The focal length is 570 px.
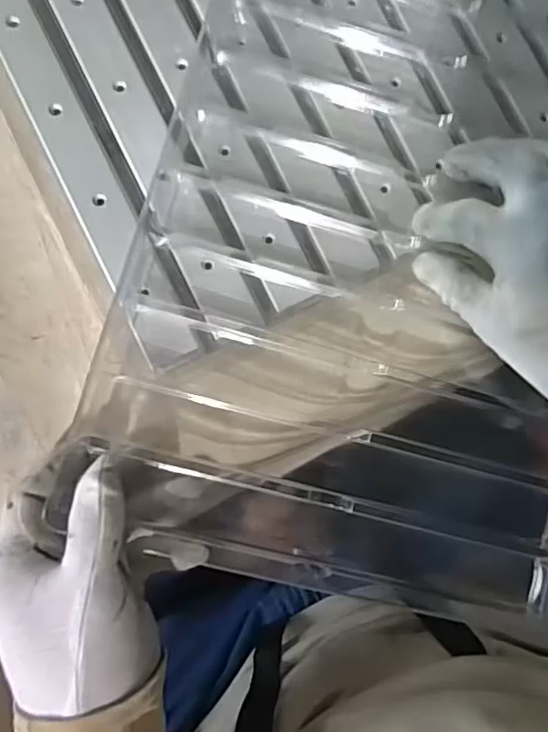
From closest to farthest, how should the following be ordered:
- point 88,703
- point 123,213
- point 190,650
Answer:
point 88,703
point 123,213
point 190,650

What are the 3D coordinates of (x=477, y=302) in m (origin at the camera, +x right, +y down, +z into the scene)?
(0.112, -0.035, 0.296)

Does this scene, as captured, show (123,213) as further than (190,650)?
No

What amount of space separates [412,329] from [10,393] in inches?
9.45

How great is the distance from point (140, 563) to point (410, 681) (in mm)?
183

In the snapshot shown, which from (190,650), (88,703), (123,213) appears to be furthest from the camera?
(190,650)

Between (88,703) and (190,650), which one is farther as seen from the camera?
(190,650)

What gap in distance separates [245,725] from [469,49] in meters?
0.46

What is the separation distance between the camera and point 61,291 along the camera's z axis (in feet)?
1.21

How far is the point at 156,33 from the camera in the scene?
362mm

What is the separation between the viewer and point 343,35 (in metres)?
0.36

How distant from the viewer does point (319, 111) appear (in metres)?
0.35

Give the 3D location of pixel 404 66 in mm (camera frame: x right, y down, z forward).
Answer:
(85, -187, 353)

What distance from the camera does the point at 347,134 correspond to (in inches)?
13.85

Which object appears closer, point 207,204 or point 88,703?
point 88,703

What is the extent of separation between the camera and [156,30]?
14.25 inches

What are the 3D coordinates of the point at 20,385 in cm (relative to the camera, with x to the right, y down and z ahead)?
(-14.0, 1.1, 36.3)

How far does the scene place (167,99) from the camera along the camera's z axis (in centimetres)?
35.5

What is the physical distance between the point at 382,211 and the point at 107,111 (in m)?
0.17

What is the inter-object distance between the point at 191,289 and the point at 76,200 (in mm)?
82

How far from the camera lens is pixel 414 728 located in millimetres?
303

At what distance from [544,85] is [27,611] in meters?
0.41

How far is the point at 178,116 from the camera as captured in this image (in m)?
0.35
